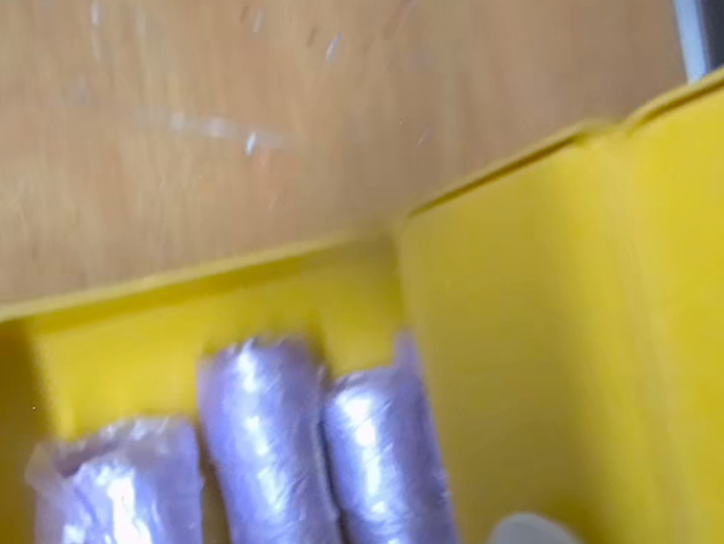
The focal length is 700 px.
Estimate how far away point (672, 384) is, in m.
0.13
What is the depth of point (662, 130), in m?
0.12
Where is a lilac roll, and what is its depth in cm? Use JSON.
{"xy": [258, 381], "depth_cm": 21.6}
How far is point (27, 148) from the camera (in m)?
0.22
